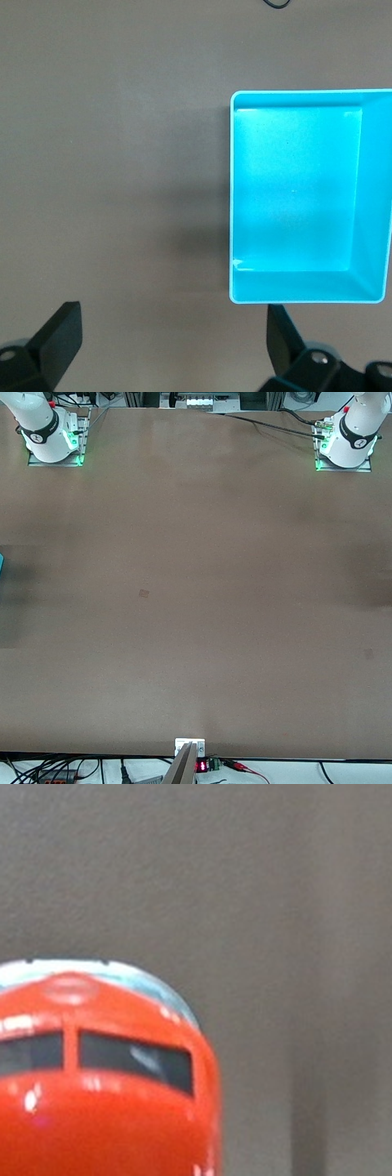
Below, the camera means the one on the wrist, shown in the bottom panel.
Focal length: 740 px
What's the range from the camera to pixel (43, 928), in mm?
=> Around 144 millimetres
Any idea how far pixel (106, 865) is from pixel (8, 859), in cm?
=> Around 1.9 centimetres
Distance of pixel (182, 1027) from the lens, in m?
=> Around 0.124 metres
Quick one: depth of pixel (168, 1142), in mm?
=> Around 108 millimetres
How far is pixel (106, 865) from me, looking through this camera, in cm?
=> Around 14.5 centimetres
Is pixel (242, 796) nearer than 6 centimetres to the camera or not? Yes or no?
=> No
